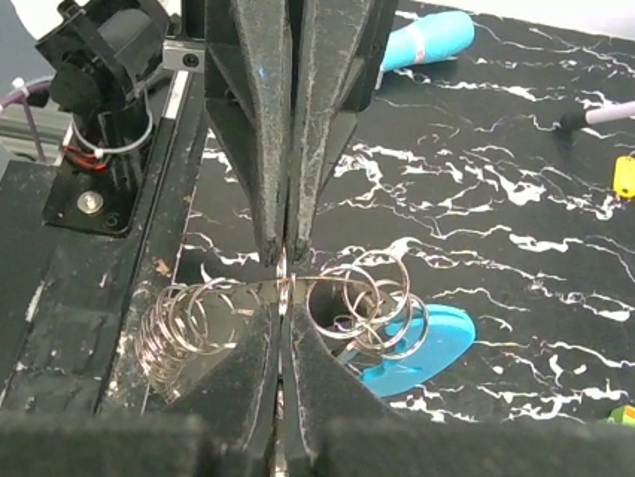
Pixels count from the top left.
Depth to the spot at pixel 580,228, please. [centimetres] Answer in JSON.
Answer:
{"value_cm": 53.3}
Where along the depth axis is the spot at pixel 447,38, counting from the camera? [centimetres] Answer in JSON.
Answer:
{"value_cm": 57.7}
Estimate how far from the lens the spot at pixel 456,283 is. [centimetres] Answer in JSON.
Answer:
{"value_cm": 48.6}
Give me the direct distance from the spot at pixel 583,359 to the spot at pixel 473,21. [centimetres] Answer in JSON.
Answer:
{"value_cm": 38.0}
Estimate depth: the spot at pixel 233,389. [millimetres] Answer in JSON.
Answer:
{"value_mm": 89}
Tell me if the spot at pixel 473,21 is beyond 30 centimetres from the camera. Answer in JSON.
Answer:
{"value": true}
